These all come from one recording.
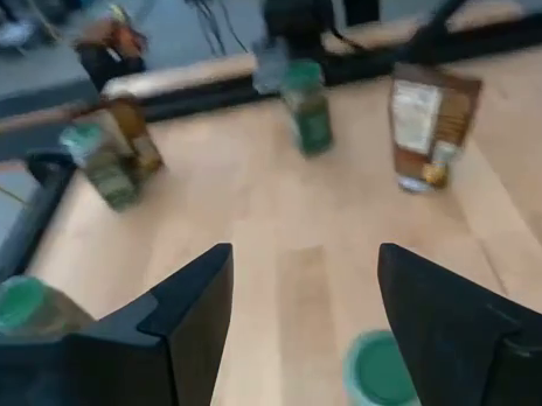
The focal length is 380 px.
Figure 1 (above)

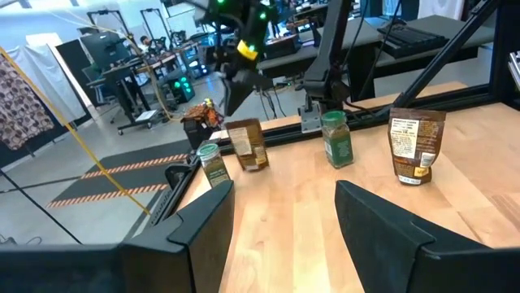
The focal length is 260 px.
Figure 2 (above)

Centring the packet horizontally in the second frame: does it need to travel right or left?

left

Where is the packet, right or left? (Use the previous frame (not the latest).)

right

